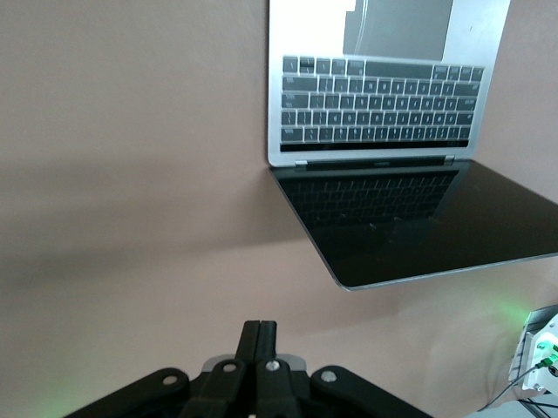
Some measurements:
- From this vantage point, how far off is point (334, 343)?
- In this image, the depth of point (334, 343) is roughly 539 mm.
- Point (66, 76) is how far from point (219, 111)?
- In the real scene, point (219, 111) and point (66, 76) are separated by 143 mm, point to point.
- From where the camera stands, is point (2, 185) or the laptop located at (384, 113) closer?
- In this photo, of point (2, 185) and the laptop located at (384, 113), the one closer to the camera is point (2, 185).
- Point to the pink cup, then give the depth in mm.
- I can't spot any pink cup.
